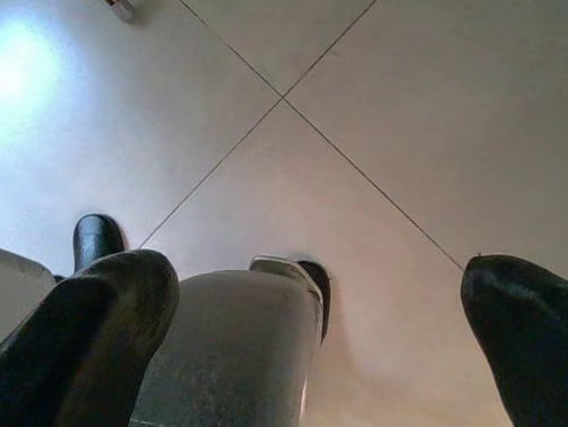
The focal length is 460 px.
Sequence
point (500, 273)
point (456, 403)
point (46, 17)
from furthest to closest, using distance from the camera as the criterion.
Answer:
point (46, 17) → point (456, 403) → point (500, 273)

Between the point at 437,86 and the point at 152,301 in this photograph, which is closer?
the point at 152,301

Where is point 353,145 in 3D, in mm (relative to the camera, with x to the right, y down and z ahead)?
(91, -87, 598)

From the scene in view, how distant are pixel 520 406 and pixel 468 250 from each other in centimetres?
54.3

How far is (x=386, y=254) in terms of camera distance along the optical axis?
1.904 ft

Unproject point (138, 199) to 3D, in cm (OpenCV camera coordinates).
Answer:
(-19.9, -1.9, 64.8)

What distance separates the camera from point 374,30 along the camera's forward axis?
0.589 m

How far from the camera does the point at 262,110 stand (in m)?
0.617

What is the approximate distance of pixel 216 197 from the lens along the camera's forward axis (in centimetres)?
62.5

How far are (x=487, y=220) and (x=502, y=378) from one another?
1.770 ft

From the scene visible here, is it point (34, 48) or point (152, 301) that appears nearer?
point (152, 301)

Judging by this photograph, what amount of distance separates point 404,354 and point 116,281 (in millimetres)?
555

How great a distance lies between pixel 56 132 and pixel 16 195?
4.30 inches

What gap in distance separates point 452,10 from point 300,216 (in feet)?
1.055

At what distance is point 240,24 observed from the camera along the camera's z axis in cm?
61.7

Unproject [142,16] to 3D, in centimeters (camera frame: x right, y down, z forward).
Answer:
(-19.0, -26.4, 63.7)

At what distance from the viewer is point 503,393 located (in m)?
0.083

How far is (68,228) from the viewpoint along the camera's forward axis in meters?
0.665

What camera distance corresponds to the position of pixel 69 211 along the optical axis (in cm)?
66.6

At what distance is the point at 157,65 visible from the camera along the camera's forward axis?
638 mm

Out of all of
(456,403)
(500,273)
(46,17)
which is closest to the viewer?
(500,273)

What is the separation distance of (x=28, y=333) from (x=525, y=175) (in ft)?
1.983

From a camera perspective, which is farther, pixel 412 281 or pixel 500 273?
pixel 412 281
